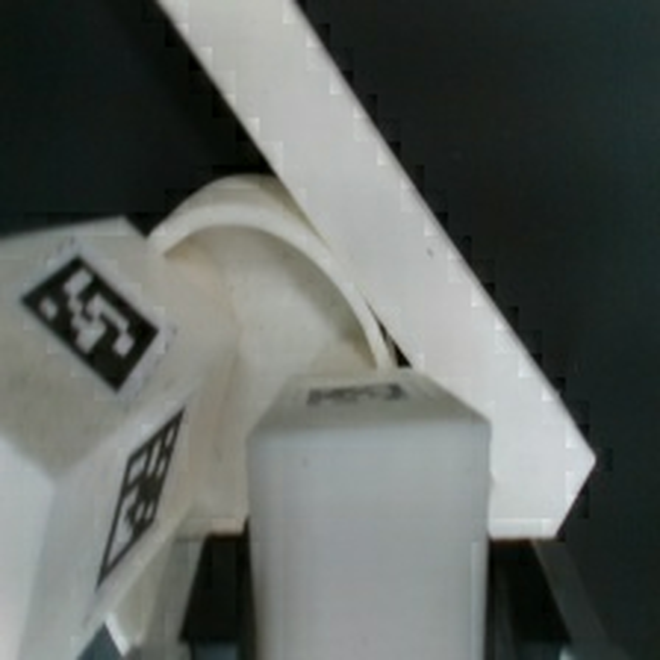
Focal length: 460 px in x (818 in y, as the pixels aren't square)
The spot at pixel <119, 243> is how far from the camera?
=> 0.114 m
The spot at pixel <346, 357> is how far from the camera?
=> 0.143 m
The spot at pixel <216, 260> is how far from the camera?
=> 0.142 m
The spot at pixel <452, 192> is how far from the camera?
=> 0.146 m
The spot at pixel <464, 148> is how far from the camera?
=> 0.144 m
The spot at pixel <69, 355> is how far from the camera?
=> 0.083 m
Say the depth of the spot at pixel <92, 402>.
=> 0.081 m
